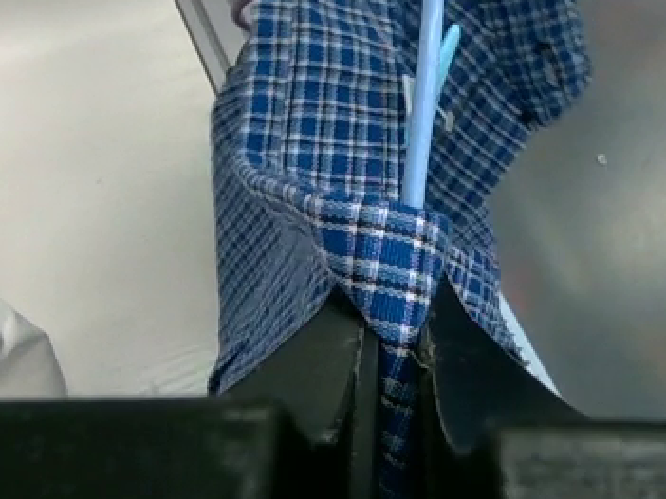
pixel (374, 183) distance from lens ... 13.9 cm
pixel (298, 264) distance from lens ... 12.5 cm
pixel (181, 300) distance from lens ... 52.2 cm
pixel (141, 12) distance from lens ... 64.0 cm
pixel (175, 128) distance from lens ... 58.7 cm
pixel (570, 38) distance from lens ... 18.4 cm
